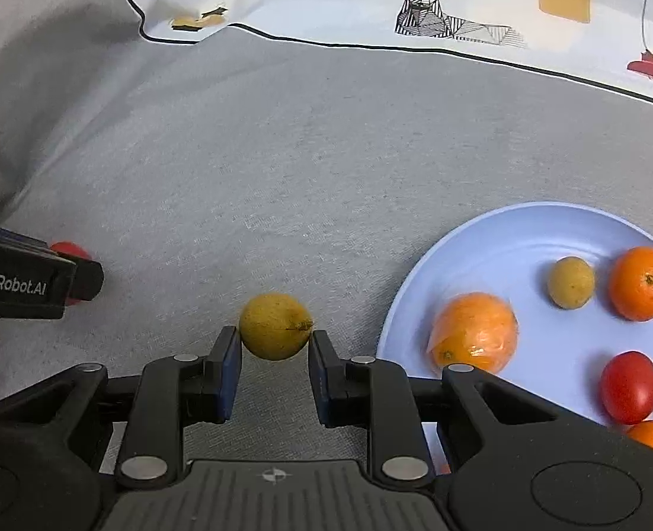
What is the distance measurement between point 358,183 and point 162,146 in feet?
0.460

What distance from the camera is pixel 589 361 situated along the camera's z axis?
0.192m

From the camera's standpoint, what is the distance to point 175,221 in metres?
0.253

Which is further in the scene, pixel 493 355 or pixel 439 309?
pixel 439 309

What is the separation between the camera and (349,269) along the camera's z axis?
233 mm

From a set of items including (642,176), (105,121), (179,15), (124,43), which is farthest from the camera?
(179,15)

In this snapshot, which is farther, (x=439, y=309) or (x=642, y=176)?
(x=642, y=176)

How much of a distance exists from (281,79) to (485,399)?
0.988ft

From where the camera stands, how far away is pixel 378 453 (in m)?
0.066

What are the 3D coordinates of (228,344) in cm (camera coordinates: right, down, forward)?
(-2.7, 2.2, 12.0)

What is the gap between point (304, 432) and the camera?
187 mm

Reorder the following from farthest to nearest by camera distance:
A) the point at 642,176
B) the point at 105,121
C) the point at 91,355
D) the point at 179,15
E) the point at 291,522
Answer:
the point at 179,15, the point at 105,121, the point at 642,176, the point at 91,355, the point at 291,522

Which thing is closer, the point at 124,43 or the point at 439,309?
the point at 439,309

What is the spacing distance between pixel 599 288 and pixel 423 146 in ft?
0.470

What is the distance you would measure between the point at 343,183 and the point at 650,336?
20.3cm

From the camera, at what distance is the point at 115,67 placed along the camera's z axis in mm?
351

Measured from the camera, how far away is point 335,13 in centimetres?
38.3

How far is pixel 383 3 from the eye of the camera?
39.4 centimetres

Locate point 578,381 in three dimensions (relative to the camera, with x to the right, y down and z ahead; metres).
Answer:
(0.125, 0.058, 0.187)

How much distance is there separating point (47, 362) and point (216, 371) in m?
0.163

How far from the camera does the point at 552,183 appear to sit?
25.8 centimetres

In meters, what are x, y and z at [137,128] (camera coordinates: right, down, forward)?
(-0.139, -0.101, 0.297)

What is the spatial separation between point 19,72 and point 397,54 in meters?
0.301
